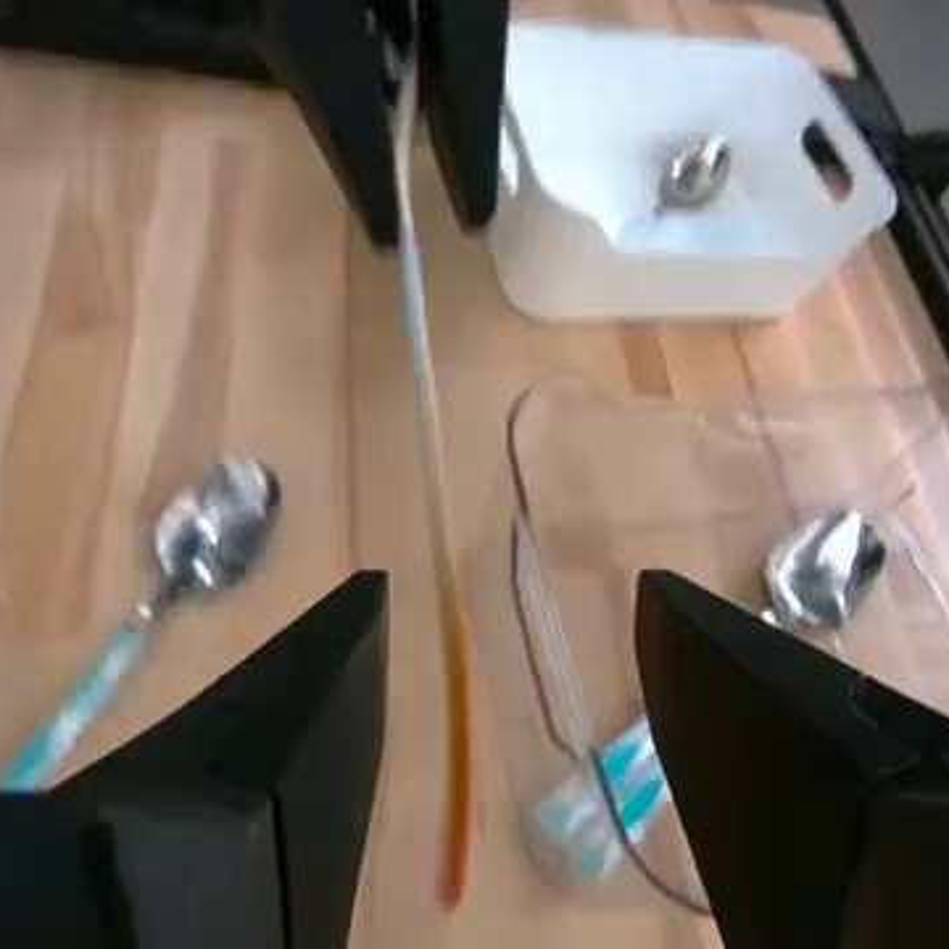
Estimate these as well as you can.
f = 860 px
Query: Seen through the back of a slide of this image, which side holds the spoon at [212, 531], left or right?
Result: Right.
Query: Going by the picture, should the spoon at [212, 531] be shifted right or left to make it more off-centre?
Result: Left.
